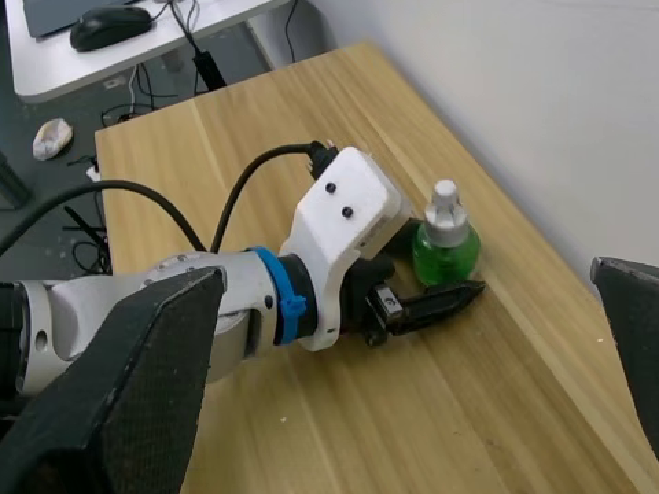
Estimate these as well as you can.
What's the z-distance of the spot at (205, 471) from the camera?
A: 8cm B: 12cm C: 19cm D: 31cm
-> D
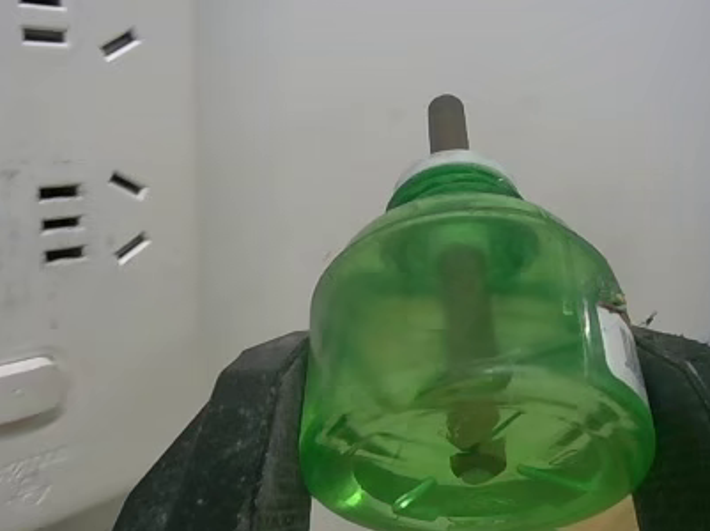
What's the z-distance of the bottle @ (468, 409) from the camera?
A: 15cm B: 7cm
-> B
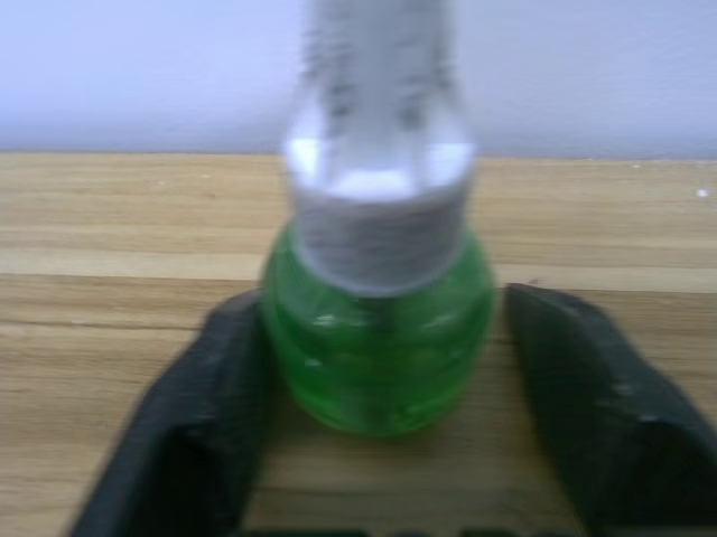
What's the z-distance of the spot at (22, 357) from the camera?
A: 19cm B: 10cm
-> B
